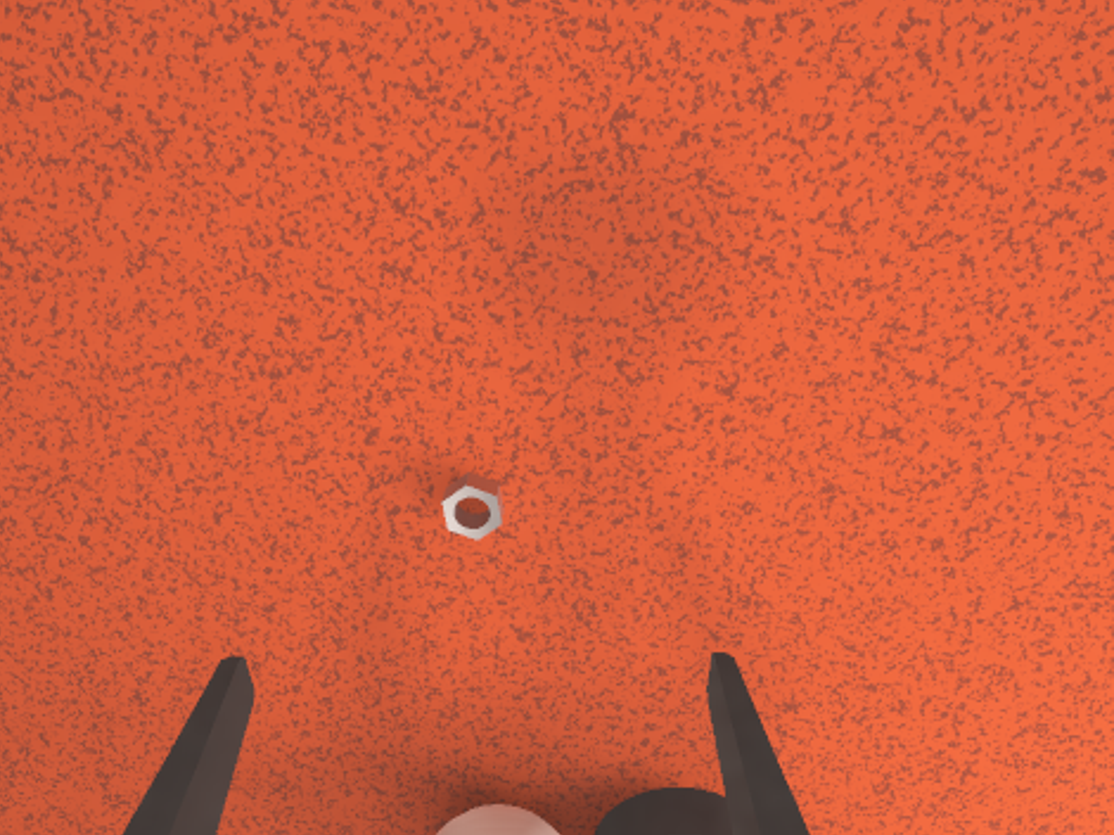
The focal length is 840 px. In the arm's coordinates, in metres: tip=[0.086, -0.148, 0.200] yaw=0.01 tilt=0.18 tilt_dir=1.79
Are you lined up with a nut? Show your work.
Nut: pixel (470, 520)
Where the gripper would land: (516, 390)
Error right in the image ≈ -0.014 m
Error up in the image ≈ -0.041 m
Image right, in the arm's axes = (cos(yaw), sin(yaw)) = (cos(0.01), sin(0.01)) = (1.000, 0.010)
Image up, in the arm's axes = (-sin(yaw), cos(yaw)) = (-0.010, 1.000)
Move = error right × image right + error up × image up = -0.014 × (1.000, 0.010) + (-0.041) × (-0.010, 1.000) = (-0.014, -0.041) m
Target = tip + move = (0.086, -0.148) + (-0.014, -0.041) = (0.072, -0.189) m
Length of the move = √((-0.014)² + (-0.041)²) = 0.043 m
Lined up (within 0.02 m)? 0.043 ≥ 0.02, so no
